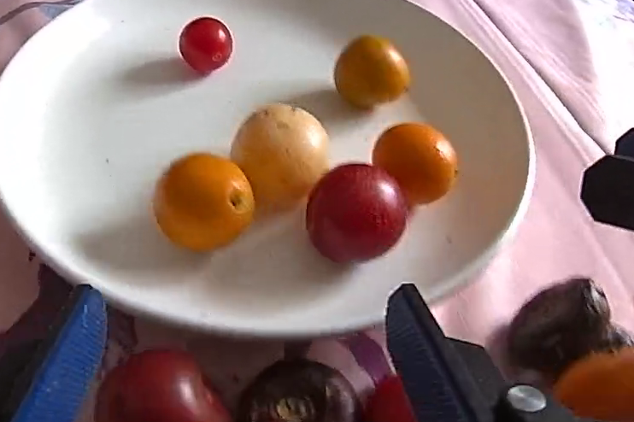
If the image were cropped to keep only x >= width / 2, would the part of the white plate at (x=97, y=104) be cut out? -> yes
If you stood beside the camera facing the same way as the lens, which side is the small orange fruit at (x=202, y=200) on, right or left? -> left
